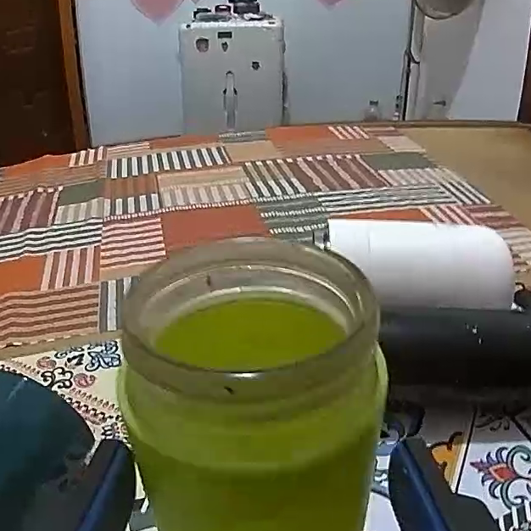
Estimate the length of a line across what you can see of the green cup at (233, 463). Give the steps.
Physical size ≈ 5.0 cm
Edge pixels: (136, 463), (372, 463)
Apparent size = 372 - 136 = 236 px
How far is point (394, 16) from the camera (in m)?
2.032
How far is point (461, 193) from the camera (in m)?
1.052
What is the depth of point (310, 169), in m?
1.138
